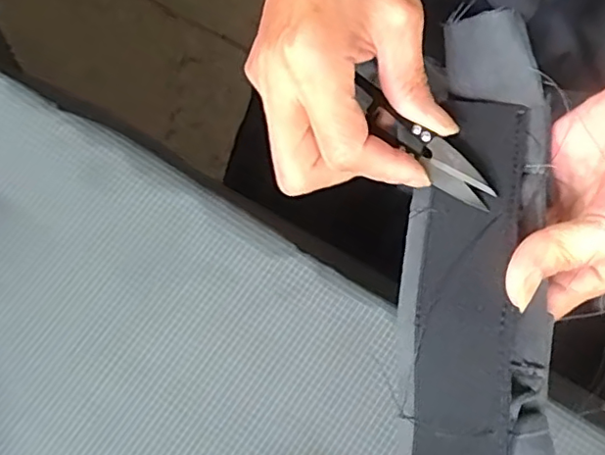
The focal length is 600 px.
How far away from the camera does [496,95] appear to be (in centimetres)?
24.8

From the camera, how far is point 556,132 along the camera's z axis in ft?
0.784

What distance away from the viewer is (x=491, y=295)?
21.9 centimetres

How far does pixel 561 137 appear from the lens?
0.238 metres

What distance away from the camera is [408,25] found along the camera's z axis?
0.725 ft

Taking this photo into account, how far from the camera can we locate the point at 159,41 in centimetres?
139.9

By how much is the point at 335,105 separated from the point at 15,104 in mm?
253

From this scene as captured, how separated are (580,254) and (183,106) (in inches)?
45.93

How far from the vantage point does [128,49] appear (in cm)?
137.4

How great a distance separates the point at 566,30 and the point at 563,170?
0.076 metres

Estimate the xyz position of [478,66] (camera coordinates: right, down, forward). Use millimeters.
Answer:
(77, -71, 245)

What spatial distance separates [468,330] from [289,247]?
0.144 meters

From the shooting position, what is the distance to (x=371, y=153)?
0.218 m

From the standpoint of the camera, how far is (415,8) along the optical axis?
22.1cm

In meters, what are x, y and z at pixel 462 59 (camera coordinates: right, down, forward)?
(0.071, -0.074, 0.248)

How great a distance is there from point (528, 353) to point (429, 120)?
99 millimetres

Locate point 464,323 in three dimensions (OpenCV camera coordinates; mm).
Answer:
(62, 35, 221)
